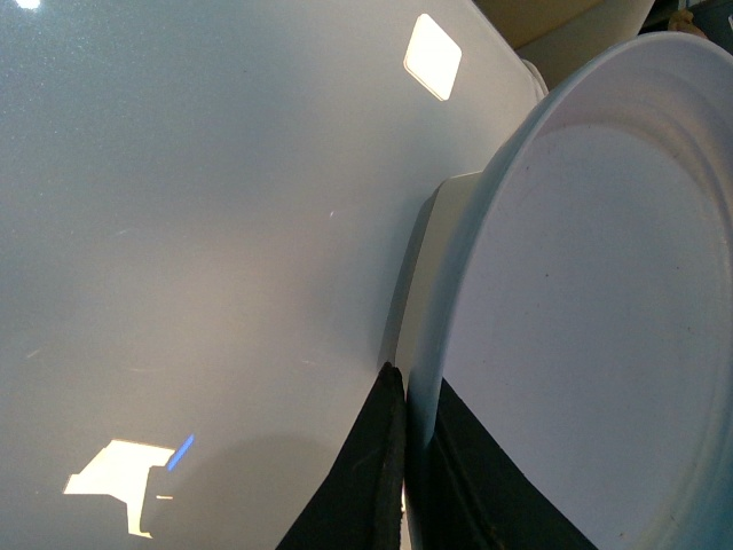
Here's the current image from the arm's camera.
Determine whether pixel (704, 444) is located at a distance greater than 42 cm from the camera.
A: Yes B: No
B
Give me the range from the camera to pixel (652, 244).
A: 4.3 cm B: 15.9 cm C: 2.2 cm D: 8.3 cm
B
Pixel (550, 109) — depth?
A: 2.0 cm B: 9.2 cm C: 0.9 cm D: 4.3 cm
B
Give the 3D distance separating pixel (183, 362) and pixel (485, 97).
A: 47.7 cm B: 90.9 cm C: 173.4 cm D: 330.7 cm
A
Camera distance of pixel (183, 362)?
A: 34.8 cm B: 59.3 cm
A
